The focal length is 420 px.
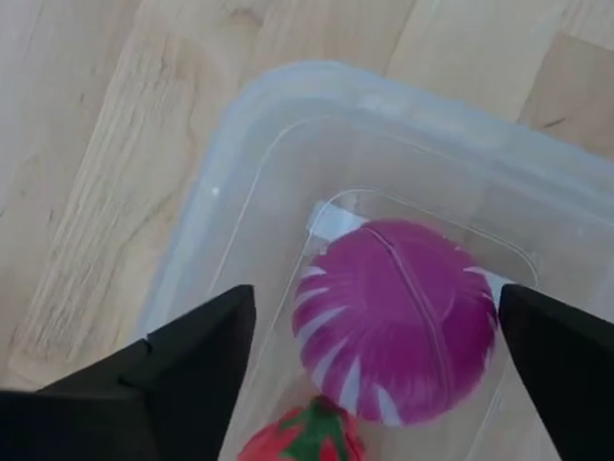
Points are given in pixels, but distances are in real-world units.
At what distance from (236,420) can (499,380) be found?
9.3 centimetres

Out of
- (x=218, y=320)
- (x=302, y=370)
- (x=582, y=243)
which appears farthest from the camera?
(x=302, y=370)

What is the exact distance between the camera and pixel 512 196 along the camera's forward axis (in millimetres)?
129

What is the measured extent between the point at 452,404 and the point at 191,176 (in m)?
0.113

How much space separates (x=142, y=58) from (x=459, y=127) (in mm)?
115

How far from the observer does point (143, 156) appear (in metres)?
0.156

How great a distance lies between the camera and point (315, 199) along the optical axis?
0.469 ft

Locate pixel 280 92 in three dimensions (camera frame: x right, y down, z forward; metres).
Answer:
(-0.009, -0.048, 0.145)

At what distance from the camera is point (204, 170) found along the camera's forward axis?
0.152m

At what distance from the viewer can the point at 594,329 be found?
7.2cm

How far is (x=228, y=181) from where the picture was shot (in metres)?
0.150

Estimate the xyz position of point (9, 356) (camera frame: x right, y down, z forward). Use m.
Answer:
(-0.116, 0.049, 0.171)

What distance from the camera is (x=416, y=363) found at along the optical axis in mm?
90

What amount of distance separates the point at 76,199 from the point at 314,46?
0.104 m

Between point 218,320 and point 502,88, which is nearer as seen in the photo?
point 218,320

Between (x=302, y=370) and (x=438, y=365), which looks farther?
(x=302, y=370)

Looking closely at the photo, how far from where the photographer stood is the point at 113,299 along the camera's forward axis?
0.161m

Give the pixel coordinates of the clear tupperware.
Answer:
[315,95]
